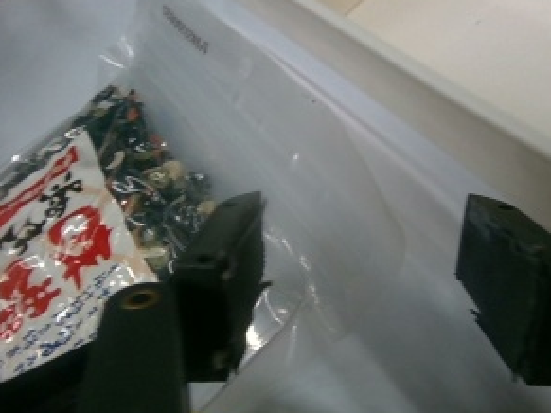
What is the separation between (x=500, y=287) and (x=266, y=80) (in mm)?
133

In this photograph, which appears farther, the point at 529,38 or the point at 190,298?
the point at 529,38

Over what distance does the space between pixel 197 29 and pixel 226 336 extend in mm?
183

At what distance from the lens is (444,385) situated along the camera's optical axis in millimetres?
101

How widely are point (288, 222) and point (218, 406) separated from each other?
0.061 meters

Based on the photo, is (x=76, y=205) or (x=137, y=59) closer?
(x=76, y=205)

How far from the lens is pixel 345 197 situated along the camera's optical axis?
0.136 meters

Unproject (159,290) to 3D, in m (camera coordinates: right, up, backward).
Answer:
(-0.019, -0.014, -0.072)

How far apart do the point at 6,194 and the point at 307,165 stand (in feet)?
0.439

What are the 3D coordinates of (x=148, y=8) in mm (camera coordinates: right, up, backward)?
(-72, 113, -244)

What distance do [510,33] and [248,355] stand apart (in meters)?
0.137

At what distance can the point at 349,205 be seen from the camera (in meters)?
0.134

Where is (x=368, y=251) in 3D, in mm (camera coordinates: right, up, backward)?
(29, -14, -125)

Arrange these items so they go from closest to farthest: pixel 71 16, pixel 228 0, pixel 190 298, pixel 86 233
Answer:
pixel 190 298, pixel 86 233, pixel 228 0, pixel 71 16

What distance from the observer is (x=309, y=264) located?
133 mm

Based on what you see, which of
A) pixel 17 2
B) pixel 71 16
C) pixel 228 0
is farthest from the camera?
pixel 17 2

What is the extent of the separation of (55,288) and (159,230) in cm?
4.2

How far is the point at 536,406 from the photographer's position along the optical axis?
0.090 metres

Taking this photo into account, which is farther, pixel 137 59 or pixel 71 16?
pixel 71 16

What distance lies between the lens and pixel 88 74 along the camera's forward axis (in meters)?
0.243

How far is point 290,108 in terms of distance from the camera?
0.537ft

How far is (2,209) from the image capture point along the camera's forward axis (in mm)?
183

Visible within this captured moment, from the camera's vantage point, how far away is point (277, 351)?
126mm
